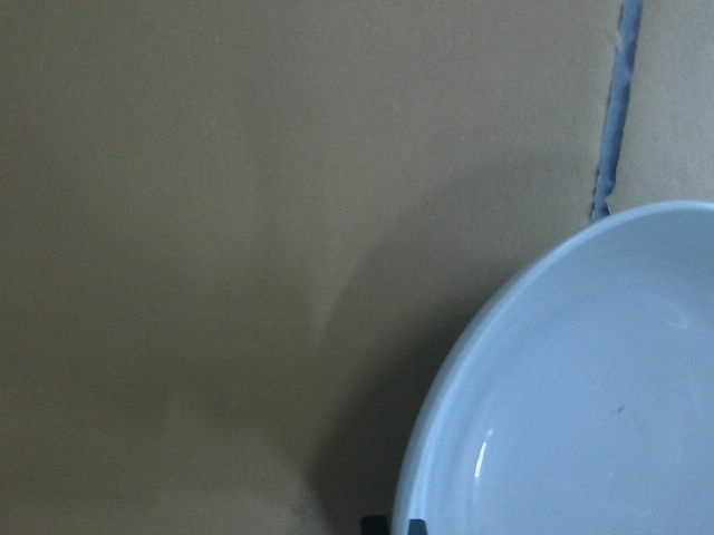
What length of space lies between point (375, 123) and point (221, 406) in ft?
0.317

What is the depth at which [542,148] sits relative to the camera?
0.600 feet

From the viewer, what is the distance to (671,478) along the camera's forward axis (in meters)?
0.195

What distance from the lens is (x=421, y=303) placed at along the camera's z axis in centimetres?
17.1

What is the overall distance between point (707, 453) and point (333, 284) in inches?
6.34

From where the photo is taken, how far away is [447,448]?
0.536ft

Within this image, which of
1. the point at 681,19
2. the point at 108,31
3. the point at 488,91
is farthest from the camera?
the point at 681,19

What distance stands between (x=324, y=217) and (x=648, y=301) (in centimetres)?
12.2

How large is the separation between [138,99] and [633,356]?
0.183m

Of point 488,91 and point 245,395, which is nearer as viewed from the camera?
point 245,395

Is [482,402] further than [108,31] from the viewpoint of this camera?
Yes

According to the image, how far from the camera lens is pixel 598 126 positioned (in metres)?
0.191

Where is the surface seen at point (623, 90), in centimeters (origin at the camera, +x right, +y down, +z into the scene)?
(9.9, -6.7, 19.4)

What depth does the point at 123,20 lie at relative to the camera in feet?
0.436

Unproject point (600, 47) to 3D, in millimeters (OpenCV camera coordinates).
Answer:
(88, -81, 188)

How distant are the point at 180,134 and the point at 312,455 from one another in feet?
0.337

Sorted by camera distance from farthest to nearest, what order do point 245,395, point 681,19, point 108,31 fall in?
1. point 681,19
2. point 245,395
3. point 108,31

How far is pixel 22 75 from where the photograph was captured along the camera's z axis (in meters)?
0.126

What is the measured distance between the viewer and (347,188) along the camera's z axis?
159 millimetres

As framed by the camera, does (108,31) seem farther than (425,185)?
No

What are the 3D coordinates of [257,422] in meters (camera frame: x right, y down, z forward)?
(-0.030, 0.046, 0.155)

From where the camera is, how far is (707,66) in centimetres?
20.9

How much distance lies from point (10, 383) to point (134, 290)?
38 millimetres
